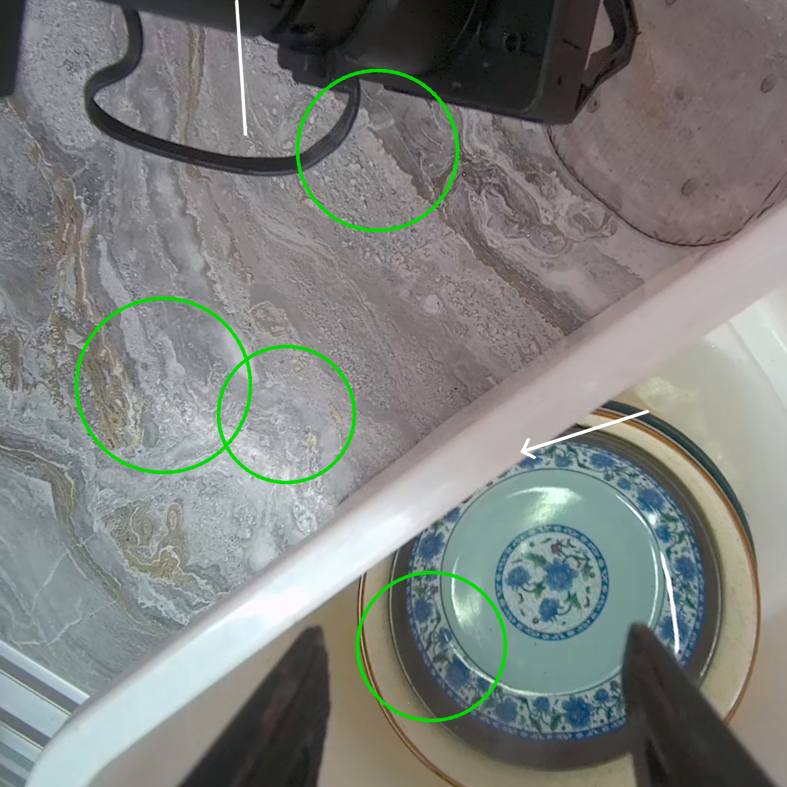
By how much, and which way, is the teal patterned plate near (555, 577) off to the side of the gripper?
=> Maybe 4.1 cm to the right.
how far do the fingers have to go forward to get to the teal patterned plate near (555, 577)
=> About 12.2 cm, forward only.
